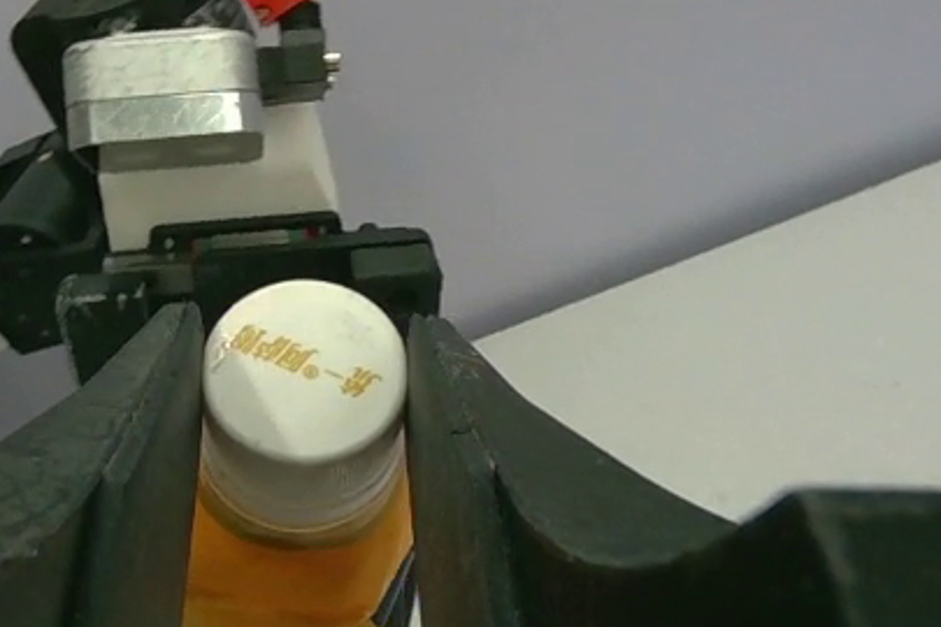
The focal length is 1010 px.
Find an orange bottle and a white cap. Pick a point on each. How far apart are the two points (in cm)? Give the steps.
Orange bottle: pixel (300, 544), depth ~ 15.2 cm
White cap: pixel (307, 351), depth ~ 13.8 cm
Difference in the image plane ~ 3.1 cm
Depth difference = 15.2 - 13.8 = 1.4 cm
Distance = sqrt(difference in the image plane**2 + depth difference**2) = sqrt(3.1**2 + 1.4**2) = 3.4 cm
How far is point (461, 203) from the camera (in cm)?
79.3
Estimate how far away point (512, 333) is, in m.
0.854
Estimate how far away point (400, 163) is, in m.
0.763
